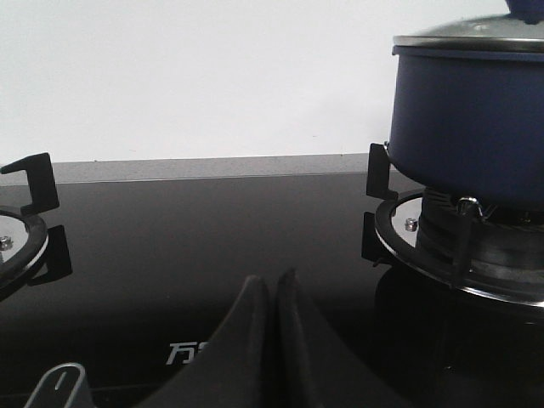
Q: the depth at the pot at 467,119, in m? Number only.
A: 0.23
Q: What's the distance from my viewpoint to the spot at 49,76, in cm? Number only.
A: 49
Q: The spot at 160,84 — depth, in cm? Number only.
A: 51
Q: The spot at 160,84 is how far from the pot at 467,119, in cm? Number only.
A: 38
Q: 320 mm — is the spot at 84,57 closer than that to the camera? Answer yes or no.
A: no
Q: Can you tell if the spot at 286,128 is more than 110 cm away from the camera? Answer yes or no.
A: no
